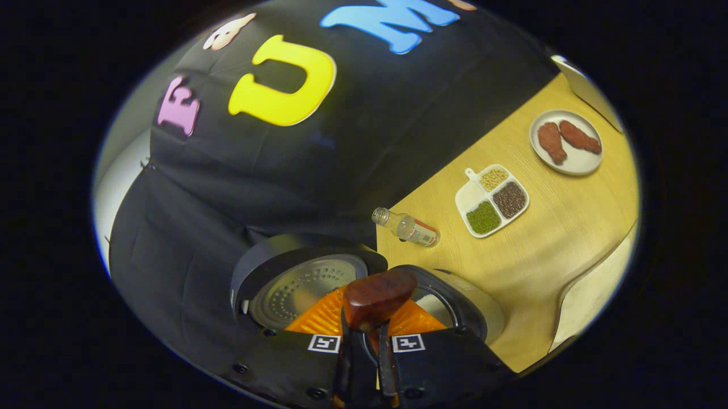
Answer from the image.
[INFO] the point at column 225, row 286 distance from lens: 24.1 inches.
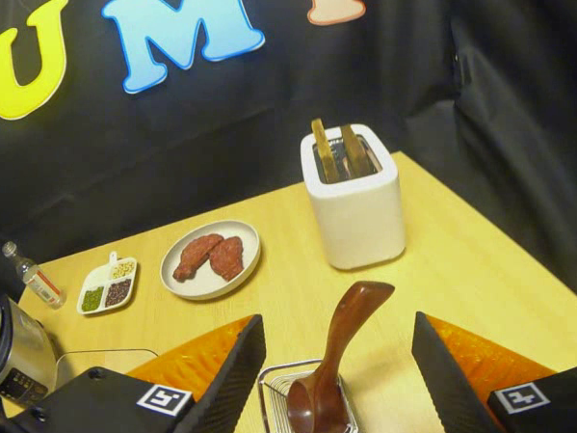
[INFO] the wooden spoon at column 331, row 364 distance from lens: 8.4 inches.
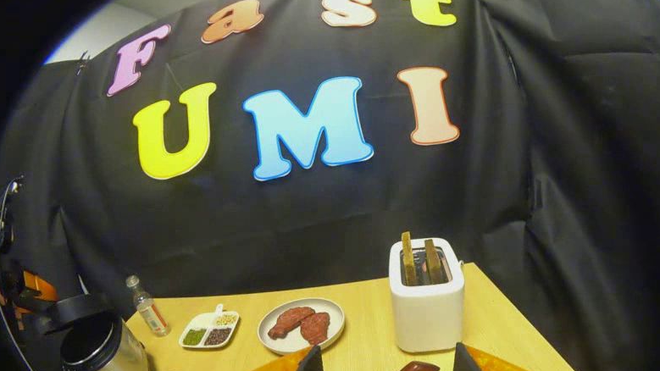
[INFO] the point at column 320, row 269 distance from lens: 32.0 inches.
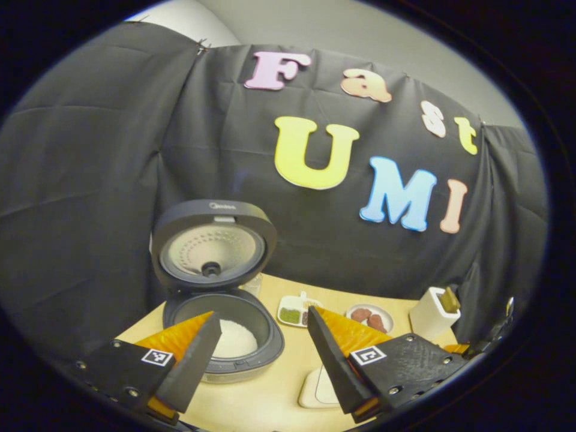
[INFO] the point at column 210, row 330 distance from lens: 4.2 inches.
